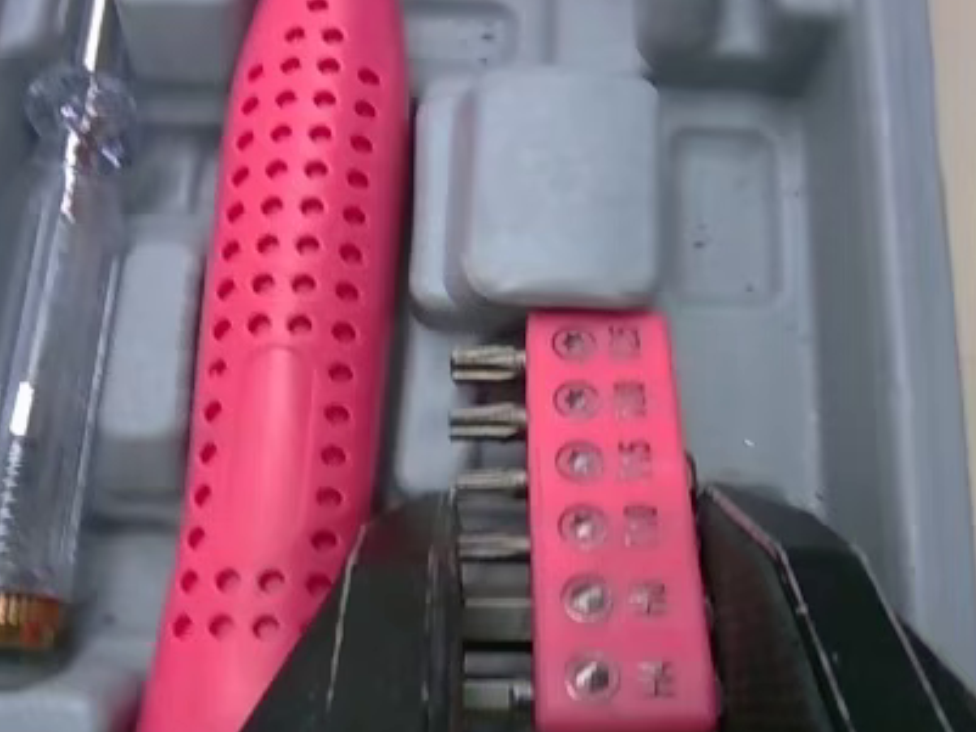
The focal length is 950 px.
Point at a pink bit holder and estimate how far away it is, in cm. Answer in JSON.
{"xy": [621, 475], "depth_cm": 9.7}
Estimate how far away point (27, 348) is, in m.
0.11
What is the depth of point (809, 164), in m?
0.12
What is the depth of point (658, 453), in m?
0.10
